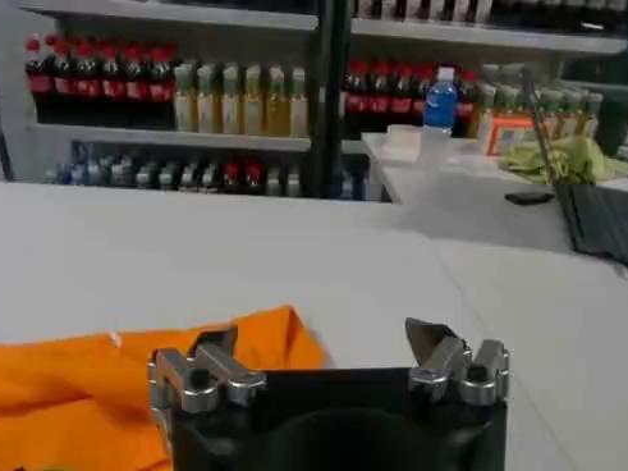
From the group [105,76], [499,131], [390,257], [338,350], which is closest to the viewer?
[338,350]

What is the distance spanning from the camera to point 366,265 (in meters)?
0.507

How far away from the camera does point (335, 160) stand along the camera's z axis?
131.3cm

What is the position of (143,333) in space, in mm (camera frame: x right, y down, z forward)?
(-144, 83, 356)

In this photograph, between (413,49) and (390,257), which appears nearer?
(390,257)

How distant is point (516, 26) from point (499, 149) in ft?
1.809

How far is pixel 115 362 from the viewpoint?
12.11 inches

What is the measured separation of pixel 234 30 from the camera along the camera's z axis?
1.539 meters

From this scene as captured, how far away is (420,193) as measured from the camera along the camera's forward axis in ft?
2.536

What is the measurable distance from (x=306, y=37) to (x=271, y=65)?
0.162m

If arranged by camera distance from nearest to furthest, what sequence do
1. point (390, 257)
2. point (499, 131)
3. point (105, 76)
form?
point (390, 257), point (499, 131), point (105, 76)

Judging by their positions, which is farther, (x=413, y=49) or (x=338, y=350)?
(x=413, y=49)

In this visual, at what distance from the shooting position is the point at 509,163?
985 mm

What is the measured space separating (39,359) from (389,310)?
0.302 meters

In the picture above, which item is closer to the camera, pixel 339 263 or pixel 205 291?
pixel 205 291

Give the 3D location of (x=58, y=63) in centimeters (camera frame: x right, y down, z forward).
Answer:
(-77.2, -51.8, 127.6)

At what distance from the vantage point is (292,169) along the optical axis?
1561mm

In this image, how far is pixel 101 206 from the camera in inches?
24.00

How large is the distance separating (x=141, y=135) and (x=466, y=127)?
3.467 feet

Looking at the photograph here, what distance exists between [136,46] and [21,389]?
1.321m

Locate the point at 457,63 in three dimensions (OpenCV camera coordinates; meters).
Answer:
(0.530, -0.634, 1.568)

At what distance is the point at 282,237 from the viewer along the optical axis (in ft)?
1.845

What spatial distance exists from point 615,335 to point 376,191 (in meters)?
0.883
